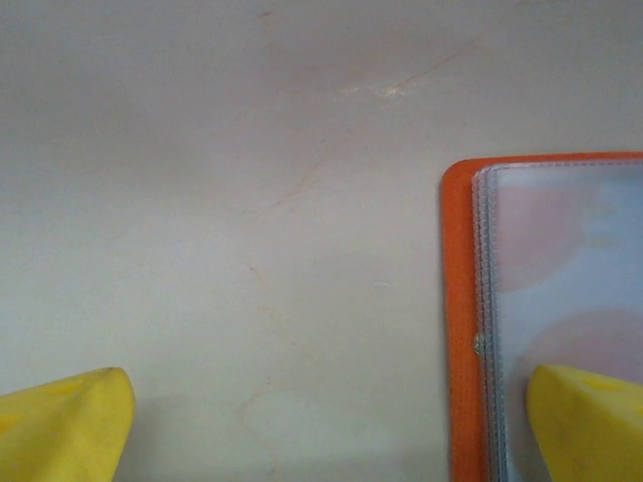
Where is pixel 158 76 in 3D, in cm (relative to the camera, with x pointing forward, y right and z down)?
(12.1, -5.1, -5.0)

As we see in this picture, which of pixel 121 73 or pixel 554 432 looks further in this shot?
pixel 121 73

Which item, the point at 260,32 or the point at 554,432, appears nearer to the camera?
the point at 554,432

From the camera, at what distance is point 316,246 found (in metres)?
0.114

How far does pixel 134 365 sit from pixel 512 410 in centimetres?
10.5

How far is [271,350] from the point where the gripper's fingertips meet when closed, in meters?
0.023

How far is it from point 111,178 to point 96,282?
0.031m

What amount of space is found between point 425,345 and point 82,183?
0.111 metres

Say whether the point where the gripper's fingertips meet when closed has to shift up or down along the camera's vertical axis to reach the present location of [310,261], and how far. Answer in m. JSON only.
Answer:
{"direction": "up", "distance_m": 0.029}

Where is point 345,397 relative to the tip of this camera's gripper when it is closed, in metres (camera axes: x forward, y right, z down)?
(0.015, 0.005, 0.008)

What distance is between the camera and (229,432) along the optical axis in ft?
0.353

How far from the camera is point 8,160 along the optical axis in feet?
0.389

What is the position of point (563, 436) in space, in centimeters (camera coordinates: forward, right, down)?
(8.0, 5.0, 4.0)

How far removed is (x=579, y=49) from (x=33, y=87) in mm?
169

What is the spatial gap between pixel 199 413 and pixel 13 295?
0.064 meters

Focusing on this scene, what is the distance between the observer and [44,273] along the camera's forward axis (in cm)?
11.4

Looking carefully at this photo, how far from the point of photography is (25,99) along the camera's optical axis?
0.121m

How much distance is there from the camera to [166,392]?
0.109 metres

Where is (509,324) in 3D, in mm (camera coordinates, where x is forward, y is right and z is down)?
(109, 52, 23)

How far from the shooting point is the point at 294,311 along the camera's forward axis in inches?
4.39

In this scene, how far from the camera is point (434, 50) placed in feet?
0.394

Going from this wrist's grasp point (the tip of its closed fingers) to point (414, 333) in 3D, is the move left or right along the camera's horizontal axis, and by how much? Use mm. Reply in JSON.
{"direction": "right", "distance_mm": 24}

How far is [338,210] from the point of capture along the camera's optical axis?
0.115 meters

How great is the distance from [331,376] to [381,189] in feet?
0.180
